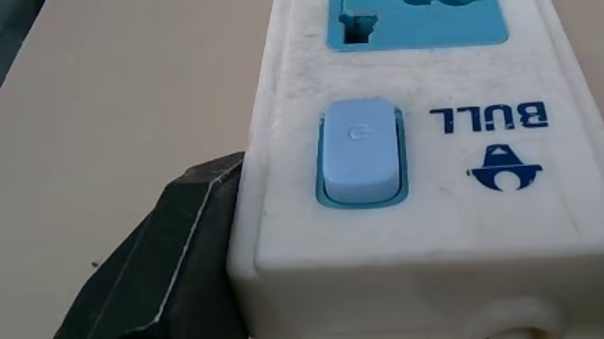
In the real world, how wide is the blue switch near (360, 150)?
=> My estimate is 0.011 meters.
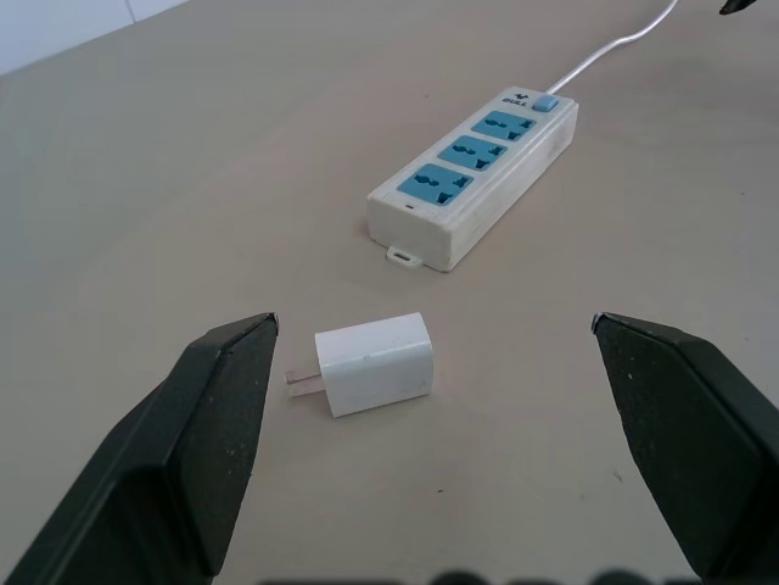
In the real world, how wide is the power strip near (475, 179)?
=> My estimate is 0.062 meters.
